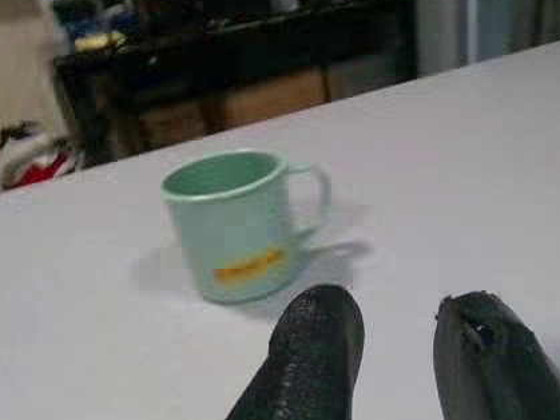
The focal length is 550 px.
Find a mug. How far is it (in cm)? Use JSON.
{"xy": [226, 201], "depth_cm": 31.6}
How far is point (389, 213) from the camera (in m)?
0.44
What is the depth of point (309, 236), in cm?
42.0
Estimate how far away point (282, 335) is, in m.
0.08
